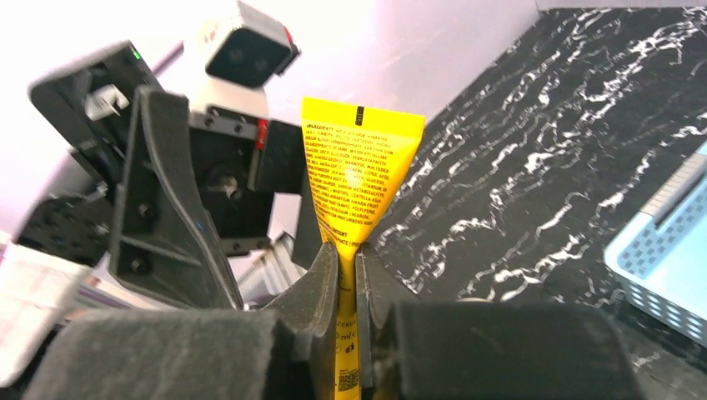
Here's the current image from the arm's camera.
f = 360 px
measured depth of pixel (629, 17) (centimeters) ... 61.3
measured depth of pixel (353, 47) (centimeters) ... 66.5
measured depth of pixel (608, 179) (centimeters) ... 46.0
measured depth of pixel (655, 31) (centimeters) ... 56.4
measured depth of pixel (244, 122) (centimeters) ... 23.2
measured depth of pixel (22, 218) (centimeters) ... 56.1
